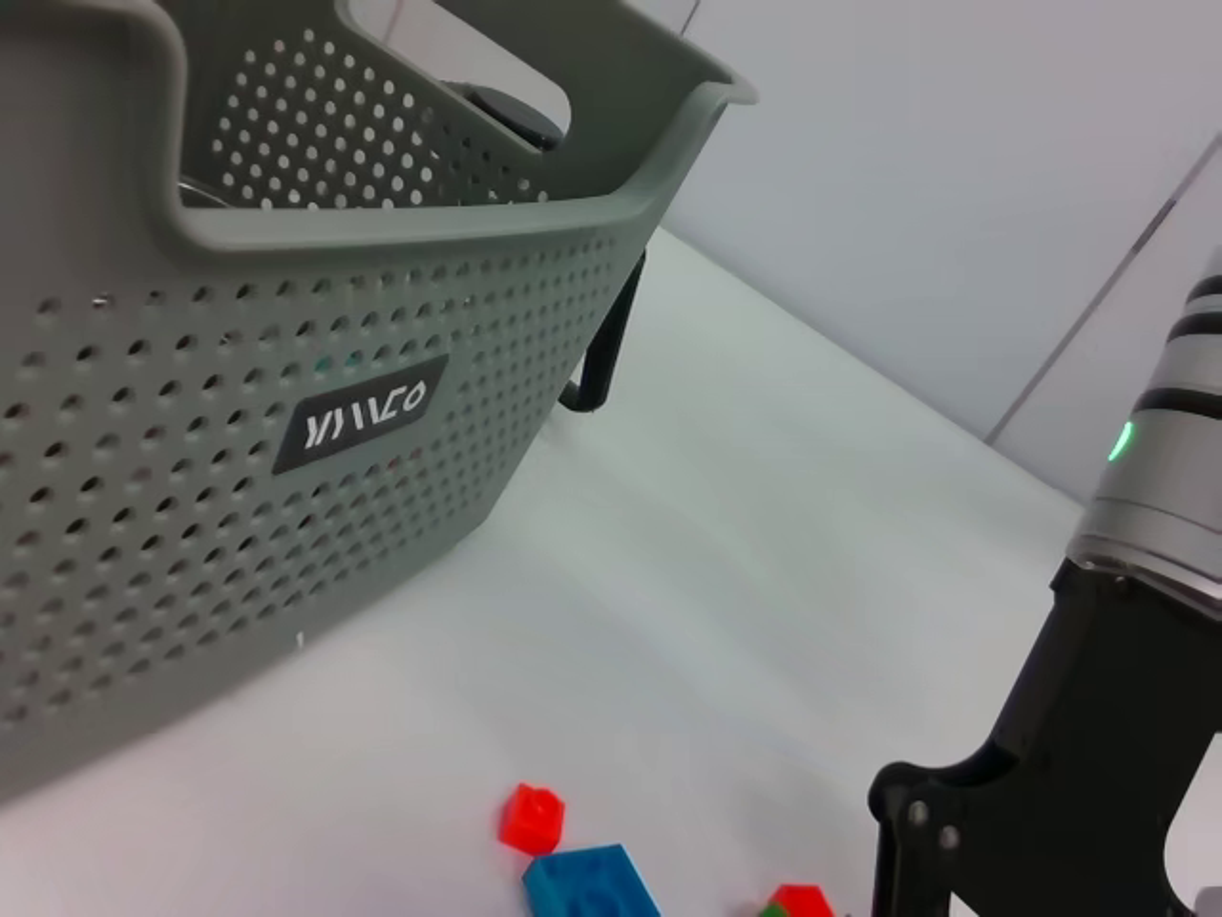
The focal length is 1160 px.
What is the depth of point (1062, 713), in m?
0.28
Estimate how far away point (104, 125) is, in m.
0.16
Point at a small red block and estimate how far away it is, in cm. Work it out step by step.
Pixel: (531, 820)
Opposite edges: (526, 853), (539, 788)
Size in pixels = sqrt((539 - 526)^2 + (853 - 788)^2) = 66 px
Actual size: about 1.8 cm
Distance from the camera = focal length * actual size / size in pixels = 1160 * 1.8 / 66 = 31.6 cm
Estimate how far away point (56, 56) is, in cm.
14.8
